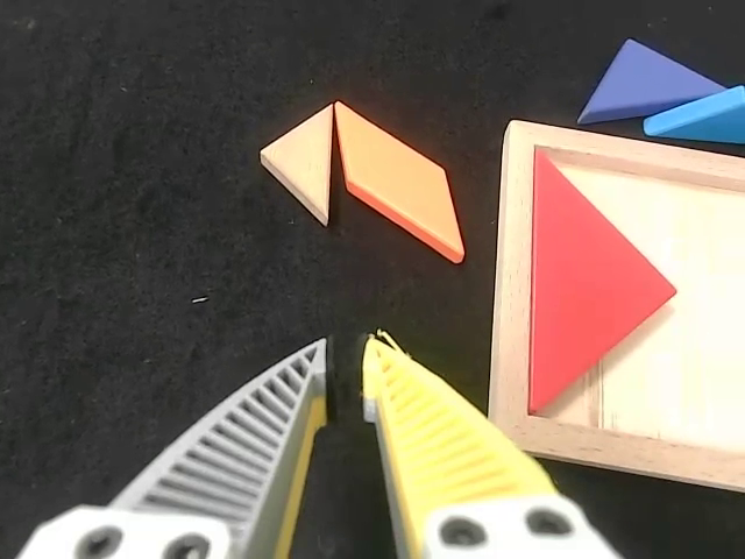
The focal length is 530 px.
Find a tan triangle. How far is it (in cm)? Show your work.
Location: (298, 157)
Opposite edges: (260, 162), (329, 165)
Span in the image = sqrt((329 - 260)**2 + (165 - 162)**2) = 69 px
Physical span ~ 2.5 cm
Depth = focal length * physical span / span in the image = 530 * 2.5 / 69 = 19.2 cm
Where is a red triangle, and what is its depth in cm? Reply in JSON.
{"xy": [596, 285], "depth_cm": 17.7}
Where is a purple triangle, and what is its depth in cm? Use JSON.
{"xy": [643, 84], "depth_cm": 20.8}
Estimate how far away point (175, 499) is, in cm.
8.4
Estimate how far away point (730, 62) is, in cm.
22.8
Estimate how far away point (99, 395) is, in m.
0.159
